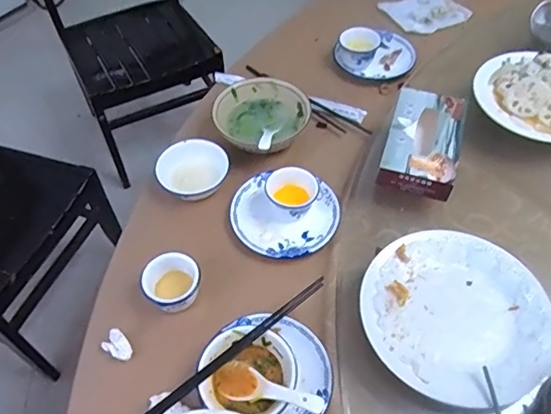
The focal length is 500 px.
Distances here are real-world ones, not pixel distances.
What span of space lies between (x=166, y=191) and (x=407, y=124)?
1.239ft

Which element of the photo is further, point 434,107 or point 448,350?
point 434,107

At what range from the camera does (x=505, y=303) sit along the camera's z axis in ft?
2.010

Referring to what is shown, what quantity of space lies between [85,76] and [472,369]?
158.2 cm

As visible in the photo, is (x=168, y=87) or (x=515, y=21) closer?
(x=515, y=21)

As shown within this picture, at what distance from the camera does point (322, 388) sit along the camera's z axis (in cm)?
59.0

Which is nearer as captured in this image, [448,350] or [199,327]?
[448,350]

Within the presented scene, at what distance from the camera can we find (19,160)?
1418mm

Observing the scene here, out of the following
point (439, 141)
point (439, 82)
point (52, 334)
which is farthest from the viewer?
point (52, 334)

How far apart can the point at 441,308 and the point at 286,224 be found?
24.6cm

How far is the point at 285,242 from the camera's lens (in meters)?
0.727

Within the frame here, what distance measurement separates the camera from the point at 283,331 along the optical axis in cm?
62.8

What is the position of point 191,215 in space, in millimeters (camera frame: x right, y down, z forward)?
(-127, 13, 748)

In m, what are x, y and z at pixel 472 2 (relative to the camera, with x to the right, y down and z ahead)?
(0.458, -0.474, 1.163)

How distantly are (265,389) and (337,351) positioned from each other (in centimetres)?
11.3

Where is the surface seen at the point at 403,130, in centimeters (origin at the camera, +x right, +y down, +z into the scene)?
(18.7, -11.2, 73.3)

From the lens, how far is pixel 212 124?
0.847 metres

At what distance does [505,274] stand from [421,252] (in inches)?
4.12

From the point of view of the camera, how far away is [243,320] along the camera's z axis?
63.4cm

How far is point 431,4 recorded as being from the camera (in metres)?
1.072

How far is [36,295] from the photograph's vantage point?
1.182m

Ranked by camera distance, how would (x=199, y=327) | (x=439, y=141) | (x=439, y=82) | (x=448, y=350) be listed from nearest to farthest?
1. (x=448, y=350)
2. (x=199, y=327)
3. (x=439, y=141)
4. (x=439, y=82)

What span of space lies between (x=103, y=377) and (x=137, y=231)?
21.2cm
